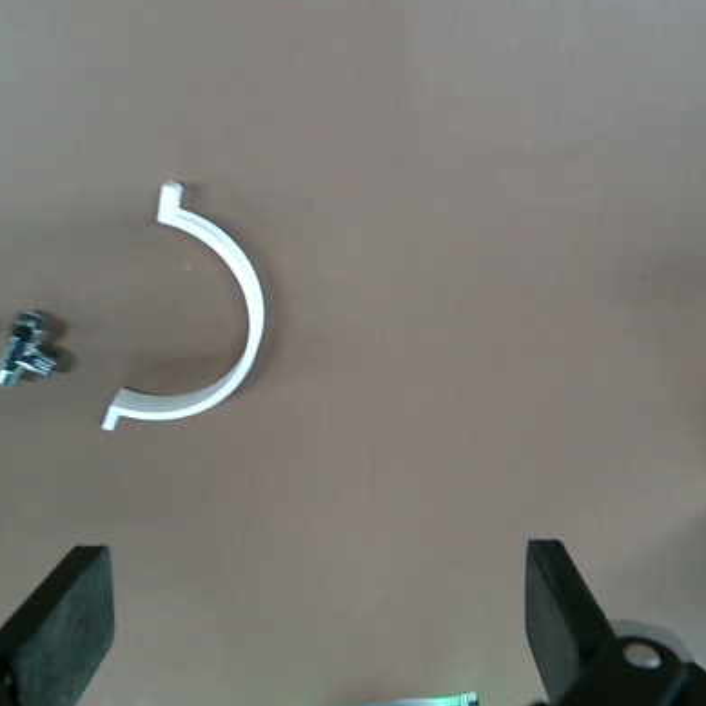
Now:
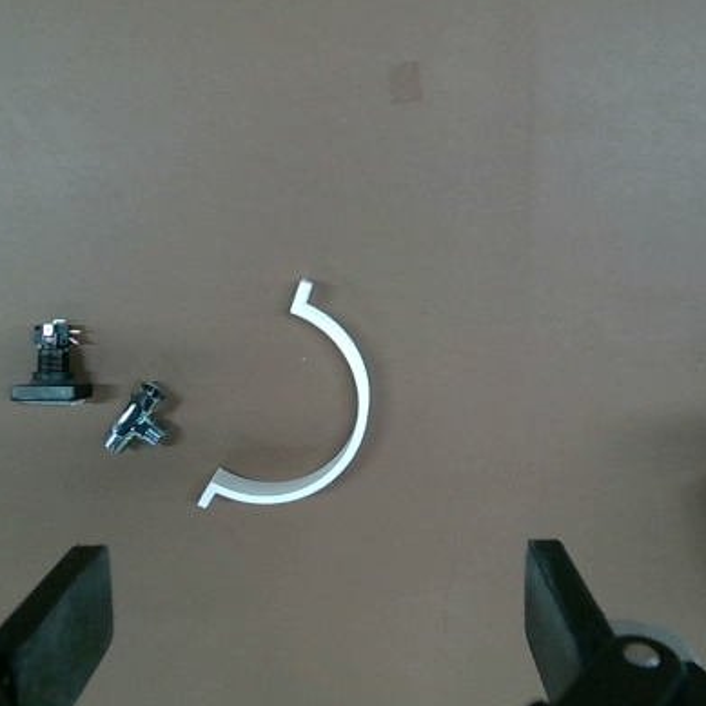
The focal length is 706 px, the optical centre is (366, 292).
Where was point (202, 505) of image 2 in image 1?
[108, 428]
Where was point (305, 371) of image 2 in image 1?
[190, 279]
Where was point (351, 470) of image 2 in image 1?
[255, 374]
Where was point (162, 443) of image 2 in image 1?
[57, 371]
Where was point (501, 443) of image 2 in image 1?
[407, 328]
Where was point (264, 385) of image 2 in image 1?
[149, 300]
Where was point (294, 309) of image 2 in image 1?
[163, 218]
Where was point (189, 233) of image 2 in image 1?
[35, 146]
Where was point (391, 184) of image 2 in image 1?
[248, 62]
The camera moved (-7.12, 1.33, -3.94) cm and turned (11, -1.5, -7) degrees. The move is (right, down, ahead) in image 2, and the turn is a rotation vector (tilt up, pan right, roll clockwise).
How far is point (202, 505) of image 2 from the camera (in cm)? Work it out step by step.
Match in image 1: (108, 428)
Lens distortion: small
Corrected for the turn = (108, 428) rotated by (-11, 1.5, 7) degrees = (92, 540)
Disparity in x = 92 − 202 = -110 px
Pixels from centre = 92 − 366 = -274 px
Depth = (focal length × move right − pixels from centre × move ahead) ÷ disparity = (706 × (-7.12) − (-274) × (-3.94)) ÷ (-110) = (-5026.72 − 1079.56) ÷ (-110) = -6106.28 ÷ (-110) = 55.5 cm
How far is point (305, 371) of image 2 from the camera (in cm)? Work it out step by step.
Match in image 1: (190, 279)
Lens distortion: small
Corrected for the turn = (190, 279) rotated by (-11, 1.5, 7) degrees = (202, 395)
Disparity in x = 202 − 305 = -103 px
Pixels from centre = 202 − 366 = -164 px
Depth = (focal length × move right − pixels from centre × move ahead) ÷ disparity = (706 × (-7.12) − (-164) × (-3.94)) ÷ (-103) = (-5026.72 − 646.16) ÷ (-103) = -5672.88 ÷ (-103) = 55.1 cm
